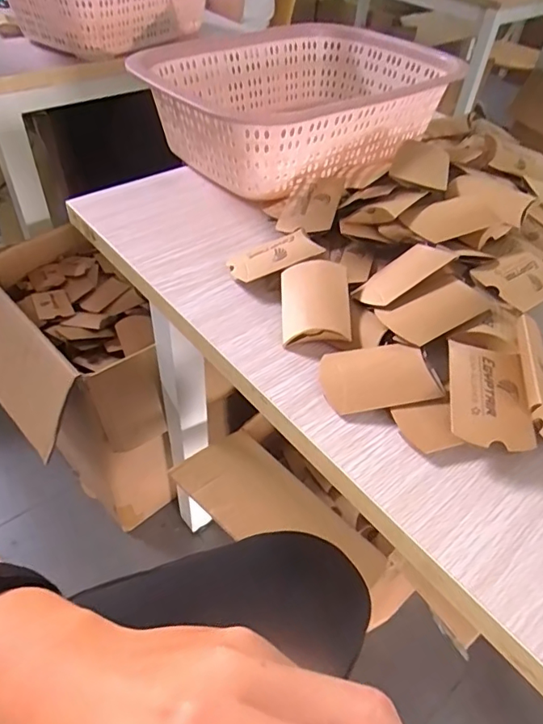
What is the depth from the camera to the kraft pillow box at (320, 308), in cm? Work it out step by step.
Edges: (316, 259), (316, 341)
True span across the view ≈ 7.0 cm
Span in pixels = 341 - 259 = 82 px
Focal length ≈ 500 px
Distance from the camera = focal length * true span / span in pixels = 500 * 7.0 / 82 = 42.7 cm
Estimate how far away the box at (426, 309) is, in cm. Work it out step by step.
Edges: (390, 331), (486, 295)
True span across the view ≈ 8.3 cm
Span in pixels = sqrt((486 - 390)^2 + (331 - 295)^2) = 103 px
Distance from the camera = focal length * true span / span in pixels = 500 * 8.3 / 103 = 40.3 cm
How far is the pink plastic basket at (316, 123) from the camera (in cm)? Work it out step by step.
Edges: (157, 112), (467, 69)
True span across the view ≈ 40.0 cm
Span in pixels = sqrt((467 - 157)^2 + (112 - 69)^2) = 313 px
Distance from the camera = focal length * true span / span in pixels = 500 * 40.0 / 313 = 63.9 cm
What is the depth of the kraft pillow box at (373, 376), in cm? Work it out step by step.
Edges: (320, 387), (430, 369)
True span across the view ≈ 8.4 cm
Span in pixels = sqrt((430 - 320)^2 + (387 - 369)^2) = 111 px
Distance from the camera = focal length * true span / span in pixels = 500 * 8.4 / 111 = 37.8 cm
